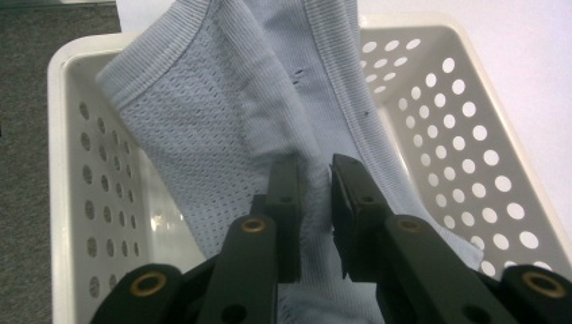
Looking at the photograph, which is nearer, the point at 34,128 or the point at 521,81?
the point at 521,81

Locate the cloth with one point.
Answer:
[270, 107]

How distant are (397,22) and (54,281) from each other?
0.193 meters

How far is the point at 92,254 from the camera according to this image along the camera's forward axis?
11.2 centimetres

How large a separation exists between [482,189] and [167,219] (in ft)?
0.627

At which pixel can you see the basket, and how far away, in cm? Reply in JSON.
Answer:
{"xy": [472, 127], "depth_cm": 16.8}

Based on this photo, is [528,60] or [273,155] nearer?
[273,155]

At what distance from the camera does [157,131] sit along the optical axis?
100 millimetres

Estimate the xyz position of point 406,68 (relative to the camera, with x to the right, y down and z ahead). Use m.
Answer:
(0.083, -0.064, 0.199)

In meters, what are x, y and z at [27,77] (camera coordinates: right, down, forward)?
(-0.768, -0.250, 0.865)

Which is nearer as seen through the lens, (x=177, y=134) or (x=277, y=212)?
(x=277, y=212)

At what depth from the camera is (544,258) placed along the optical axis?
0.469ft

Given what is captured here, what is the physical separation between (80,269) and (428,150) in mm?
206

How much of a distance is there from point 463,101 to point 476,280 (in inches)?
5.80

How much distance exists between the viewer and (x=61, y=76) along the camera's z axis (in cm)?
11.8

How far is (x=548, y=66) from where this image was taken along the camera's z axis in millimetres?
292

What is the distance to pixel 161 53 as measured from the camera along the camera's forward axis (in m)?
0.093

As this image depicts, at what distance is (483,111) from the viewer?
0.160 m

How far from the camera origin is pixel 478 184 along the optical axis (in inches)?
6.70
